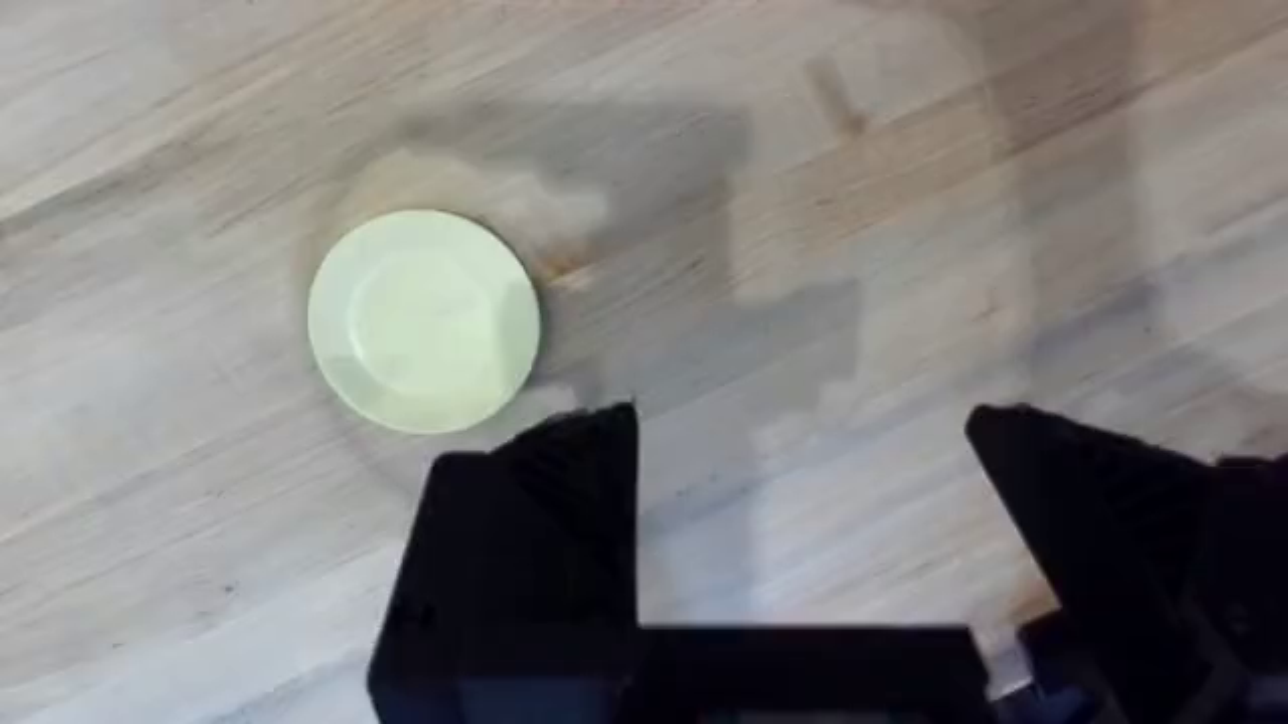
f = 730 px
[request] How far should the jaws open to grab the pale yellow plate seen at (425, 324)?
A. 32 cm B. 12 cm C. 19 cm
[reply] B.
